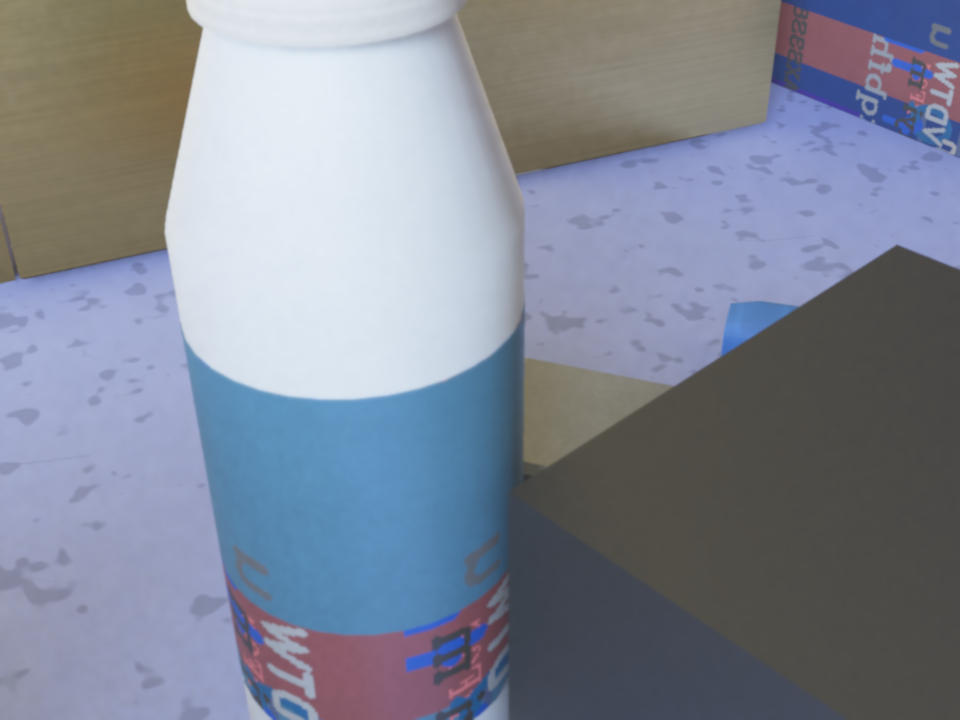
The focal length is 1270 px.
Tell me if the spot at 239,45 is beyond 210 mm from the camera. no
Tell me if the spot at 514,64 is beyond 100 mm from the camera. yes
Tell me if the spot at 906,435 is beyond 80 mm from the camera. yes
Tell me if the spot at 273,280 is beyond 70 mm from the camera. yes
Tell me if the spot at 660,459 is beyond 68 mm from the camera. yes
Tell me if the spot at 275,599 is beyond 100 mm from the camera. yes
